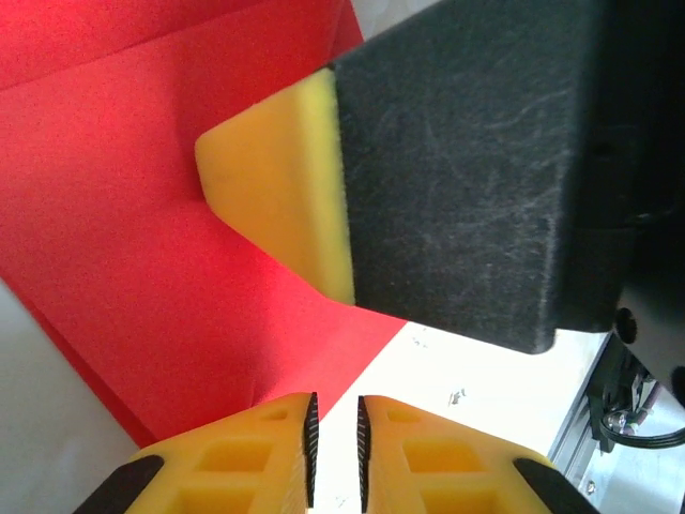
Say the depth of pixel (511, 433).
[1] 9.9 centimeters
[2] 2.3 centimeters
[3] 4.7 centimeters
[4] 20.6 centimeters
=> 4
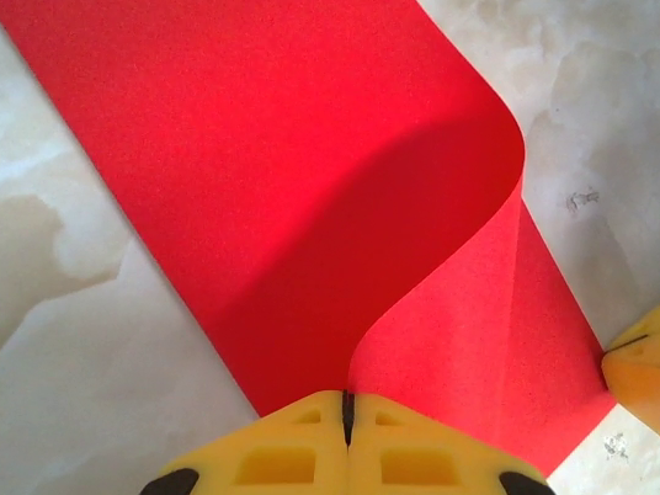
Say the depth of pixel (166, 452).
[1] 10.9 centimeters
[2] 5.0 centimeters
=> 1
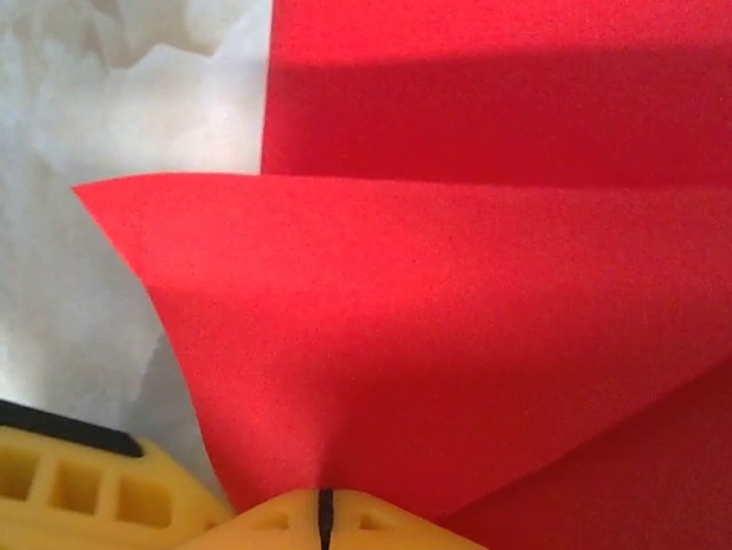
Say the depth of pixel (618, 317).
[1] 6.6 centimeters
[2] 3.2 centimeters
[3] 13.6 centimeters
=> 1
